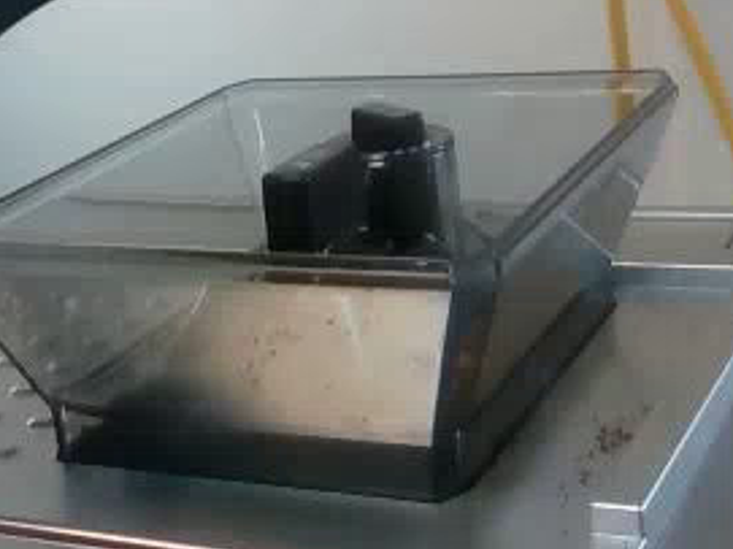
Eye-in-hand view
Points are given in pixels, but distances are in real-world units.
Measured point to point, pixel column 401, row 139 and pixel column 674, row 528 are 0.127 m apart.
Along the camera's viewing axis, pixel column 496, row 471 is 0.354 m out.
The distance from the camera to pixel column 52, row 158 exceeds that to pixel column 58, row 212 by 0.960 m.
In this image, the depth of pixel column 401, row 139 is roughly 0.420 m.
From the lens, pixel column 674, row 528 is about 0.344 m away.
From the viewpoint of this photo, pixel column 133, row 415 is 0.365 m away.
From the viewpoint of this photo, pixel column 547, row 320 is 0.395 m away.
